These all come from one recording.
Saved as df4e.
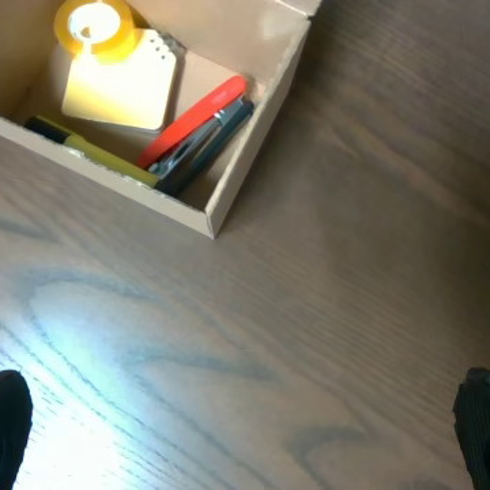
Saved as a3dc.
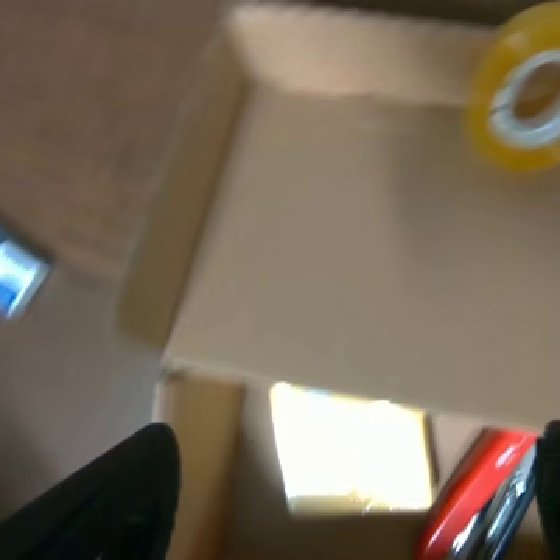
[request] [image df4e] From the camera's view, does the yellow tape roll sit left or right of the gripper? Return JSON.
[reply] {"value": "left"}
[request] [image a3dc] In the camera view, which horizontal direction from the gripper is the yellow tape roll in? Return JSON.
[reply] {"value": "right"}
